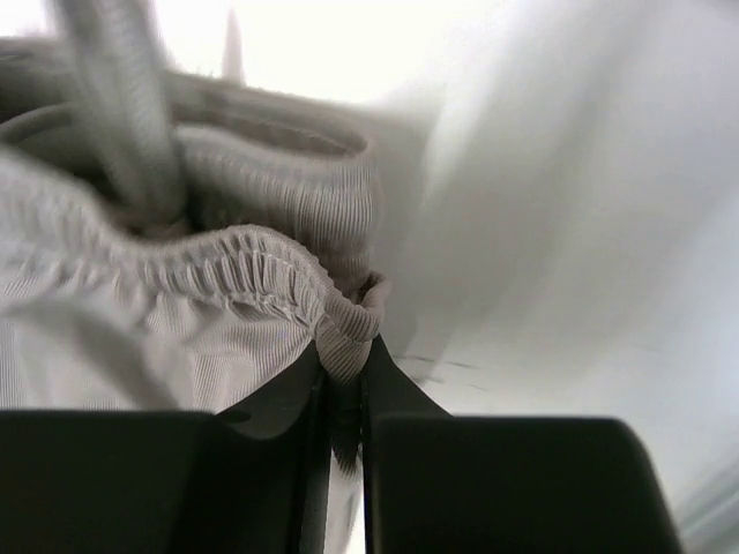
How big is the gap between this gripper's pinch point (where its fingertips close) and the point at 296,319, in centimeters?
2.0

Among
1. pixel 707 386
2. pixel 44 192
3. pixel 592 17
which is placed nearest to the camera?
pixel 592 17

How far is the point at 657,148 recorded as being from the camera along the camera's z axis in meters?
0.129

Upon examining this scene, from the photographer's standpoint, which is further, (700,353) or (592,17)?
(700,353)

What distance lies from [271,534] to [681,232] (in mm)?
145

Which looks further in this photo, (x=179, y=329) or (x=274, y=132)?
(x=179, y=329)

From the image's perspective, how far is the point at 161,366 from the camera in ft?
0.582

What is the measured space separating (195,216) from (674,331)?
0.169 m

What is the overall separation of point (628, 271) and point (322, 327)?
102mm

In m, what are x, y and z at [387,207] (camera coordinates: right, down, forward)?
(0.006, -0.025, 0.149)

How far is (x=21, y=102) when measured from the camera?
141 millimetres

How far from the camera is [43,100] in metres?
0.139

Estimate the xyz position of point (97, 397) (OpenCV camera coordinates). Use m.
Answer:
(-0.111, 0.047, 0.183)

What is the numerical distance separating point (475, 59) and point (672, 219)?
0.078m

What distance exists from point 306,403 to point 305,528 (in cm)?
2.1

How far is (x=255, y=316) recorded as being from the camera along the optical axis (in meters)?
0.160

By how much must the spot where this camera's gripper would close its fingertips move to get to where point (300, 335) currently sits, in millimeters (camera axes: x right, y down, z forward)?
(-18, 1, 8)

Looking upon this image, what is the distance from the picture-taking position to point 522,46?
0.122 m

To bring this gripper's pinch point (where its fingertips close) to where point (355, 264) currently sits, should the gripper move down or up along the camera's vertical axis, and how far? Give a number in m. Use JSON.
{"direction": "up", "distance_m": 0.022}

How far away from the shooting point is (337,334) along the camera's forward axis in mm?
123

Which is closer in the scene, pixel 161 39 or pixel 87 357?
pixel 161 39

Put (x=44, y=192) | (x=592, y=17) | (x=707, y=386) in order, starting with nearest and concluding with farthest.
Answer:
(x=592, y=17)
(x=44, y=192)
(x=707, y=386)

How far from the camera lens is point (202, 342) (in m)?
0.168

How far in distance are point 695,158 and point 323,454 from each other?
131 mm

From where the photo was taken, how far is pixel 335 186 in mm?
125

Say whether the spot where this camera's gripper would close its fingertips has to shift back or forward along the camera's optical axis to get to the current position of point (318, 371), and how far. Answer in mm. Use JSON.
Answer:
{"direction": "back", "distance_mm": 47}

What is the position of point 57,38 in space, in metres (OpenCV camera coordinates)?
(-0.090, -0.071, 0.129)
